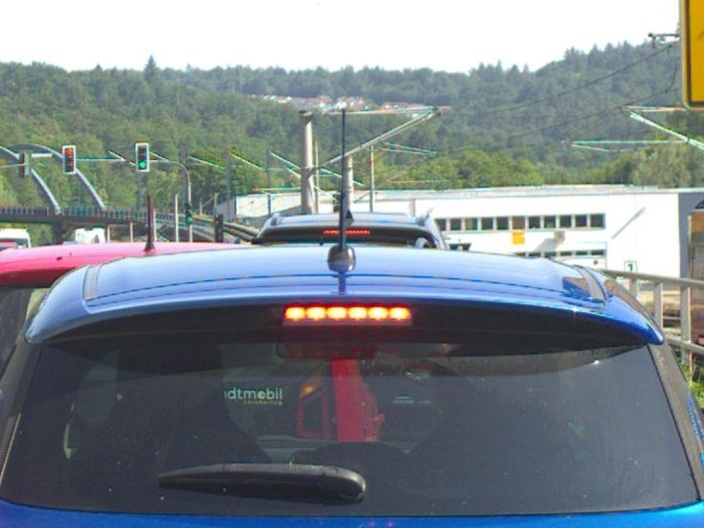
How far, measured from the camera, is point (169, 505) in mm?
5598

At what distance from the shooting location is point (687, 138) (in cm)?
1937

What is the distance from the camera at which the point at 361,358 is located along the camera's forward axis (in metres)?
5.64

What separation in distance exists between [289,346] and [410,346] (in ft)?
0.67

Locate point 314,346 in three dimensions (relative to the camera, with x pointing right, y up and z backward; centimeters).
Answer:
(-6, -14, -555)

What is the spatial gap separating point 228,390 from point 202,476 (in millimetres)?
268

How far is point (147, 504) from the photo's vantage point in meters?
5.49

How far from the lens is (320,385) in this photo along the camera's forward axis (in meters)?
5.38

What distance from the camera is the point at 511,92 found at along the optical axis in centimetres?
1943

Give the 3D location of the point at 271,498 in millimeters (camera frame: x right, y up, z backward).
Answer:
(-159, -457, -6474)

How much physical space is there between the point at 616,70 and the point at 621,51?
0.23 metres

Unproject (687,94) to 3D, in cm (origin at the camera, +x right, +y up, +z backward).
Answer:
(195, 98, -1934)

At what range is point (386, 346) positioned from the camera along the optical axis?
18.3 feet

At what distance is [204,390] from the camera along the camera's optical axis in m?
6.39

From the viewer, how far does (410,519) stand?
5.28m
